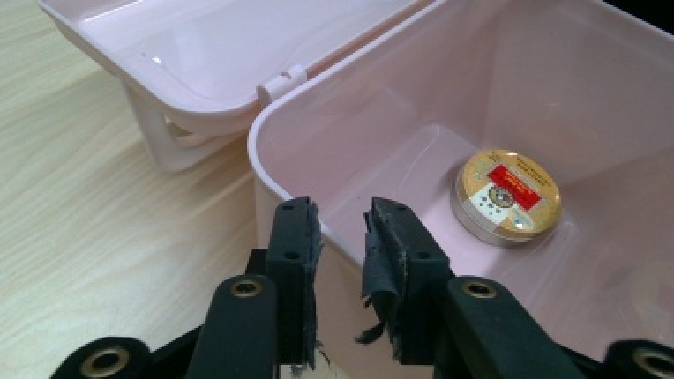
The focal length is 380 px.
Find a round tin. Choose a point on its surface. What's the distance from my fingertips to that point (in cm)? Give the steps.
Where the fingertips would meet: at (341, 237), depth ≈ 11.4 cm
Round tin: at (505, 193), depth ≈ 26.2 cm
Forward = object depth - fingertip depth = 26.2 - 11.4 = 14.8 cm
Right of the fingertips ≈ 12.5 cm
Down from the fingertips ≈ -2.0 cm
Straight-line distance = √(forward² + right² + down²) = √(14.8² + 12.5² + (-2.0)²) = 19.5 cm
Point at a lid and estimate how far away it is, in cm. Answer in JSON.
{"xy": [193, 50], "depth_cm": 20.0}
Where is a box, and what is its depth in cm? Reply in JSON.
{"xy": [540, 78], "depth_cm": 24.6}
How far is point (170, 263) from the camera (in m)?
0.24
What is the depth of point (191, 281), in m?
0.23
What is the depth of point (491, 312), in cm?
6.3
